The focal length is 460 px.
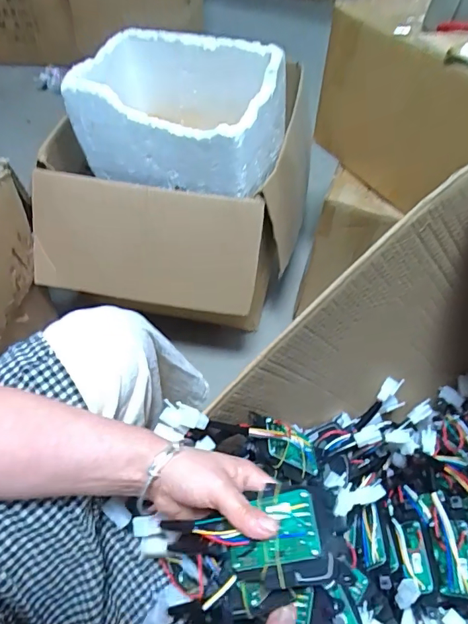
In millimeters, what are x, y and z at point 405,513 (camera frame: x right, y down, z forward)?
(218, 256, 587)

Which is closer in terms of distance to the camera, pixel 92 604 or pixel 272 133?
pixel 92 604

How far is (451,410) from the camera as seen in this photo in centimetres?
57.7

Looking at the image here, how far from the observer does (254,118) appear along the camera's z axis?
2.389 feet

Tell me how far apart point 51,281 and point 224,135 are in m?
0.430

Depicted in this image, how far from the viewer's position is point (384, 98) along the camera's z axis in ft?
2.469

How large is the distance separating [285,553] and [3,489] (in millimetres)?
226

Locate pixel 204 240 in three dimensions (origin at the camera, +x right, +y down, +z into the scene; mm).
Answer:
(-53, -127, 826)

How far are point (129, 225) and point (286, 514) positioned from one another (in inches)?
24.14

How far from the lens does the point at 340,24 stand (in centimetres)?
76.9

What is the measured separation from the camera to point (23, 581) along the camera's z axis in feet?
1.366

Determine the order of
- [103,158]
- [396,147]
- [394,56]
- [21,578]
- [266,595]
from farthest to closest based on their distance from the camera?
[103,158], [396,147], [394,56], [21,578], [266,595]

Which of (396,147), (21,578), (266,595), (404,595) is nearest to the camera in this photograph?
(266,595)

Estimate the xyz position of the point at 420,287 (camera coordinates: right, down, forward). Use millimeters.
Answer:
(198, -26, 490)

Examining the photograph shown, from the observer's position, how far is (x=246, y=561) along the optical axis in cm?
36.7

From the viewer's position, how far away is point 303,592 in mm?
386

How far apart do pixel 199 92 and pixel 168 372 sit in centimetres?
59.5

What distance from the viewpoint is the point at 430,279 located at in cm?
48.7

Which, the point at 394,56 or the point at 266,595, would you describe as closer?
the point at 266,595

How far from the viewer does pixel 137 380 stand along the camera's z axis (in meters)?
0.469

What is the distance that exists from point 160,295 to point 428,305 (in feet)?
1.672

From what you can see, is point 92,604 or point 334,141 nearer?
point 92,604
